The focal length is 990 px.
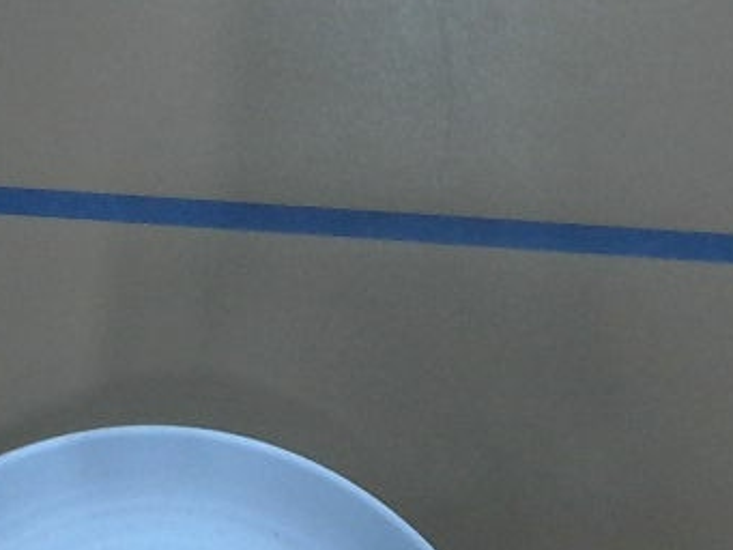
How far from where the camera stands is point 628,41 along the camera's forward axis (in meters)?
0.349

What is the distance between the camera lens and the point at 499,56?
34.8cm

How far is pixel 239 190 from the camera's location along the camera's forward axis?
33.8 cm

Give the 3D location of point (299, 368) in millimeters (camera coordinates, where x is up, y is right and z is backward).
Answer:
(-31, -22, -325)

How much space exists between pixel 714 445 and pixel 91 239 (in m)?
0.213

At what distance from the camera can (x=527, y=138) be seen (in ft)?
1.120

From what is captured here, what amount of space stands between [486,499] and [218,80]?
0.552 ft

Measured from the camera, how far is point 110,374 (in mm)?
324

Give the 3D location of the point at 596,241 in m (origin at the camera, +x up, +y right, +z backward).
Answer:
(0.011, 0.076, -0.333)

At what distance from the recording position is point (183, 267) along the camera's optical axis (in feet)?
1.088

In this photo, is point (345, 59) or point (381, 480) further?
point (345, 59)

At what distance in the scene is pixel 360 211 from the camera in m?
0.336

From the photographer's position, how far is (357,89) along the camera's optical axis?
345 mm

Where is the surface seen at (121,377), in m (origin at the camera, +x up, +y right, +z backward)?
(-0.034, -0.081, -0.324)

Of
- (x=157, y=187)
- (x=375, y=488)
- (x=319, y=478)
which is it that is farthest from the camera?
(x=157, y=187)

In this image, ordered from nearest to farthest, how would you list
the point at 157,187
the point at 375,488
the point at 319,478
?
the point at 319,478, the point at 375,488, the point at 157,187

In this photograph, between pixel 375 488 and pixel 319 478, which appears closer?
pixel 319 478

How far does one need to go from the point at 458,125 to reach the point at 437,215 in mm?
33

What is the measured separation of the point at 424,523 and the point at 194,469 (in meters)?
0.074

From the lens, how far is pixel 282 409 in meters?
0.322

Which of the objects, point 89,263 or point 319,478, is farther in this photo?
point 89,263

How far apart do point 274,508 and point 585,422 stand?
10.2cm

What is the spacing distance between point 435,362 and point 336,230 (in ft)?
0.180
